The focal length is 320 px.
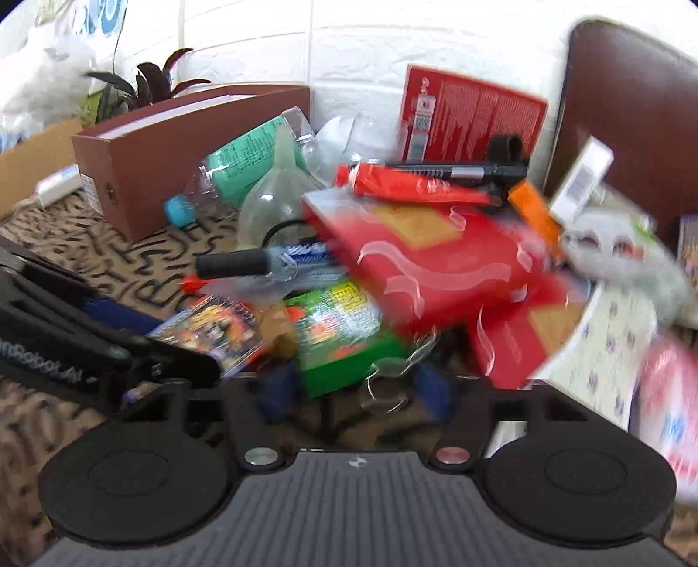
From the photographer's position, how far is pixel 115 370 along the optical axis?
0.070 meters

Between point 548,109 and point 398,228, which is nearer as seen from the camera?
point 398,228

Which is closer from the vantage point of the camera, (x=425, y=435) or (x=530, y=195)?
(x=425, y=435)

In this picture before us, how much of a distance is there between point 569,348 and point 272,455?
6.46 inches

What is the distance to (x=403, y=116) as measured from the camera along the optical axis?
0.259m

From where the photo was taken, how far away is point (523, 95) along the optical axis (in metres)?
0.231

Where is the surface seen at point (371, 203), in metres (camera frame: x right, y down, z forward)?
(0.009, -0.053, 0.212)

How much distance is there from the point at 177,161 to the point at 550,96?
0.379m

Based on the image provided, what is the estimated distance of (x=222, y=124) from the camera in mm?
293

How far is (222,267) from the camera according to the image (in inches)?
7.05

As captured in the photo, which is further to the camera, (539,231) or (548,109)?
(548,109)

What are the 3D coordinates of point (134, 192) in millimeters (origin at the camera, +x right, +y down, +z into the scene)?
(-205, -83, 241)

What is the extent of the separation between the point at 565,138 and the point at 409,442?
31.0 cm

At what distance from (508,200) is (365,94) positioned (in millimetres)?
242

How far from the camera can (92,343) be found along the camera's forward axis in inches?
2.67

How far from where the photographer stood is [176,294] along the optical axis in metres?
0.212

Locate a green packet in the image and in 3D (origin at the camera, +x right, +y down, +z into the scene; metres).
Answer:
(344, 331), at (-0.006, 0.023, 0.155)

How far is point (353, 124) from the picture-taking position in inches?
11.50
